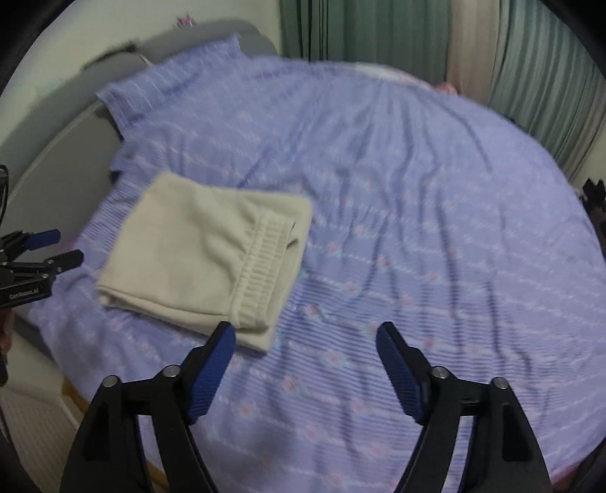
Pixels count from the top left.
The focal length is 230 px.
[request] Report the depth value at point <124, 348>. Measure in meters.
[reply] 0.262m.
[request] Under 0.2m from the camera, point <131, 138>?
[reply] No.
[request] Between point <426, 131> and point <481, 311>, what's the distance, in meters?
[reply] 0.524m.
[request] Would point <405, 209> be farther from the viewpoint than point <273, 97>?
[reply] No.
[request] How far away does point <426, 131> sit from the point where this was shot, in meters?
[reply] 0.536m.
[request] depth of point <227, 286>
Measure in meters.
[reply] 0.269m.
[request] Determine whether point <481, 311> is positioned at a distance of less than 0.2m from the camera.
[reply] No.
